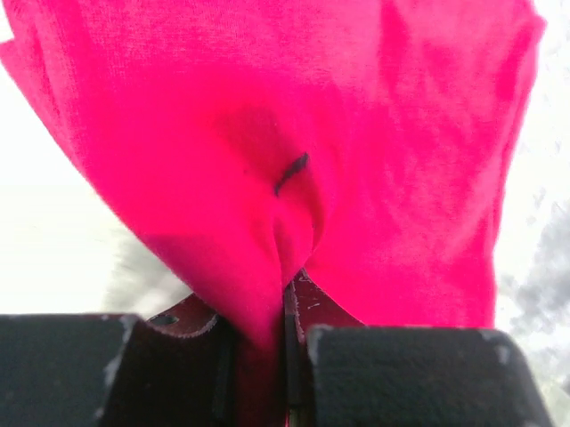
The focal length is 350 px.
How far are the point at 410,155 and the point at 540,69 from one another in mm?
124

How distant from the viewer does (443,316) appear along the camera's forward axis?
0.687 ft

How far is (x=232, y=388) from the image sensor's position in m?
0.082

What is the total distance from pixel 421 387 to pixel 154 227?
8.9 centimetres

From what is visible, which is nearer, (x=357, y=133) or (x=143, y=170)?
(x=143, y=170)

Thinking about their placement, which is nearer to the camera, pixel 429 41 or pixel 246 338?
pixel 246 338

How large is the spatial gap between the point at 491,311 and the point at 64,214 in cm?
24.9

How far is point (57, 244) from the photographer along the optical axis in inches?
6.00

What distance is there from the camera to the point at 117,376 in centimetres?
3.4

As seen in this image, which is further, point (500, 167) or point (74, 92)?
point (500, 167)

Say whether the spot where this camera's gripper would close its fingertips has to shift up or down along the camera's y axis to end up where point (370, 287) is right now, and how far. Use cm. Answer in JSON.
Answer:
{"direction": "down", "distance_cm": 2.1}

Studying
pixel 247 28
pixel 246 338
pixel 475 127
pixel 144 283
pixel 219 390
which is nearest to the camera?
pixel 219 390

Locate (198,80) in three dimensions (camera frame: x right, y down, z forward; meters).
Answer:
(-0.030, -0.048, 0.122)

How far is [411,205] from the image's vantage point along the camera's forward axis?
18.9 cm

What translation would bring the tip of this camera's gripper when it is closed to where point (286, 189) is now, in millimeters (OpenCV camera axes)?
(7, -28, -9)

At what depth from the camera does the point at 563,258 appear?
0.266 m

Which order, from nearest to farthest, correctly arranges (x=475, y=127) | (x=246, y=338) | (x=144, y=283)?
(x=246, y=338), (x=144, y=283), (x=475, y=127)

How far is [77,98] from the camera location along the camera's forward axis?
0.101 metres

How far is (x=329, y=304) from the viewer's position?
0.088m

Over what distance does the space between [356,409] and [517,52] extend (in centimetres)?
23.8

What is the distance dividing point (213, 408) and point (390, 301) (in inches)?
5.57

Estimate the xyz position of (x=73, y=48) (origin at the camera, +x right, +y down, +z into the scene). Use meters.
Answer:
(-0.063, -0.050, 0.104)

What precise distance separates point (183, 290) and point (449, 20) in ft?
0.643

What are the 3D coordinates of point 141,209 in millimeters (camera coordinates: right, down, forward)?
(-42, -2, 103)

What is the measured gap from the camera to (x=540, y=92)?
0.228 m

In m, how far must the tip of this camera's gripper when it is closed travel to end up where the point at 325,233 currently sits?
0.032

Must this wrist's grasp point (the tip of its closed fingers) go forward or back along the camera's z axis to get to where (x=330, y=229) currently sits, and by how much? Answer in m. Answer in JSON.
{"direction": "forward", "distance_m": 0.019}
